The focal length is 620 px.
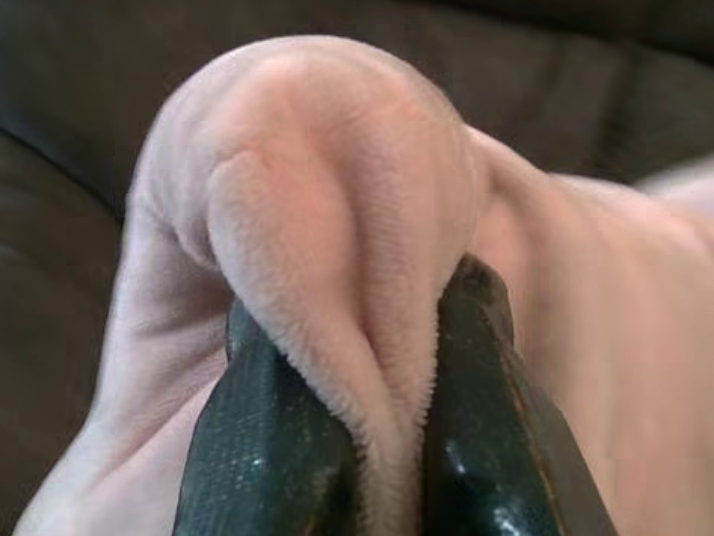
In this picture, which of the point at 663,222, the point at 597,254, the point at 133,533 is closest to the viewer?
the point at 133,533

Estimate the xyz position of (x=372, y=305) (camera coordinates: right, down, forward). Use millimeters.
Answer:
(1, 4, 63)

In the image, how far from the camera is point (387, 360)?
0.204ft

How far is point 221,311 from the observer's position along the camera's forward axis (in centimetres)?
11.1

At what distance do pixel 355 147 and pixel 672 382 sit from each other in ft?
0.261

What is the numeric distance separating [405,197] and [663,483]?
0.072m

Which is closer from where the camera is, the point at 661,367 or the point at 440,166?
the point at 440,166

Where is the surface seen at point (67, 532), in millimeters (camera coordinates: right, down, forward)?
(-46, 42, 95)

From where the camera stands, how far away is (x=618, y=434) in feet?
0.335

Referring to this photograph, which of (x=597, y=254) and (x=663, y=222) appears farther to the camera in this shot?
(x=663, y=222)

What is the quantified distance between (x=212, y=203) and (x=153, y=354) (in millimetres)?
59

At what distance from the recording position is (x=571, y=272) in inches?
4.33

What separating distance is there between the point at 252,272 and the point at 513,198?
2.43 inches

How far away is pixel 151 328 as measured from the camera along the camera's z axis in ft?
0.370

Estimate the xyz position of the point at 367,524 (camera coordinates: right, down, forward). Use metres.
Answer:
(0.001, 0.025, 0.060)

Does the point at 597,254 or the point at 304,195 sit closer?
the point at 304,195

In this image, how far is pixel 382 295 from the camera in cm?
6.3

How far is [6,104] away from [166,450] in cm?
50.6

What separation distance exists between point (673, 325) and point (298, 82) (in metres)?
0.089

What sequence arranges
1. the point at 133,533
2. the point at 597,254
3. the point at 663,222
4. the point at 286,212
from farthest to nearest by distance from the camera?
1. the point at 663,222
2. the point at 597,254
3. the point at 133,533
4. the point at 286,212

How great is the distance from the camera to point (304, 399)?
5.9 centimetres

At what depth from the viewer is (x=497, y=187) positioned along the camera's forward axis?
4.17 inches

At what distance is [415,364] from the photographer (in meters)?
0.062
